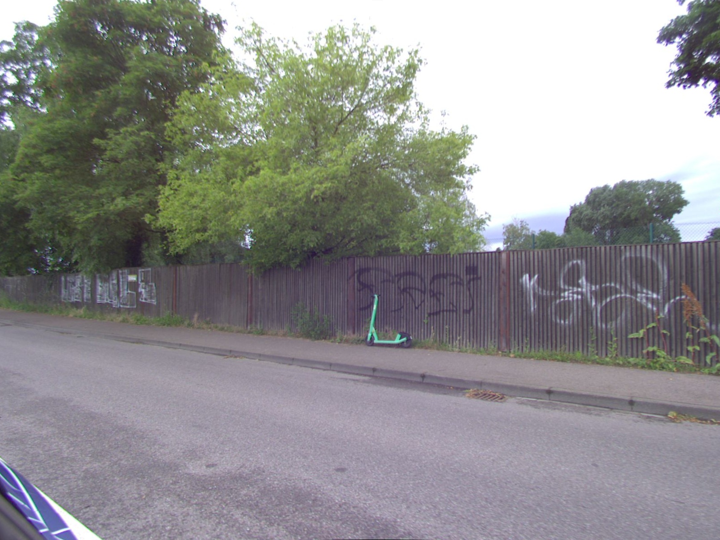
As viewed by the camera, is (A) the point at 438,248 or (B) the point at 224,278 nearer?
(A) the point at 438,248

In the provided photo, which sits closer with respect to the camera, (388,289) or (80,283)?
(388,289)

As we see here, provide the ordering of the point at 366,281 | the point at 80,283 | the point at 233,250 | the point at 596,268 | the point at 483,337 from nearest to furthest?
the point at 596,268 → the point at 483,337 → the point at 366,281 → the point at 80,283 → the point at 233,250

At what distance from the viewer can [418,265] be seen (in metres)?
10.3

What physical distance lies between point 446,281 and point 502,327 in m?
1.56

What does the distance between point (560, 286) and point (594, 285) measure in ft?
1.88

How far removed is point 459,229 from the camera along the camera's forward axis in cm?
962

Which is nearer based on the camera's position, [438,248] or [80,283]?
[438,248]

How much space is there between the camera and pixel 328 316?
11.4m

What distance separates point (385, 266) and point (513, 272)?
310cm

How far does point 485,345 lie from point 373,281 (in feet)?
10.3

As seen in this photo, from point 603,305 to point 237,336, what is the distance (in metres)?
9.31

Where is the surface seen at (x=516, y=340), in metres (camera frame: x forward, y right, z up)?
(8.79, 3.11, -1.36)

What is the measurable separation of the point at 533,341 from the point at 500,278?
4.59 feet

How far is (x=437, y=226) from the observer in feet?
29.6

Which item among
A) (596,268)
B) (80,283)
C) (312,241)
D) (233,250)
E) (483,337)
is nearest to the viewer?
(596,268)

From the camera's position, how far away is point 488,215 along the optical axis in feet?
33.4

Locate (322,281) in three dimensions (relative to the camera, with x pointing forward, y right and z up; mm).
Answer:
(11989, -967, -308)

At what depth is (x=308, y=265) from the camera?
1235cm

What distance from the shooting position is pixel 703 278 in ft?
23.0

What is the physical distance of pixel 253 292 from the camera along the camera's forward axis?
13695 mm

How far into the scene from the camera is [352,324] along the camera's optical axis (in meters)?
11.4

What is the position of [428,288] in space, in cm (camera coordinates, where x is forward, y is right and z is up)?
(1012, 156, -40)
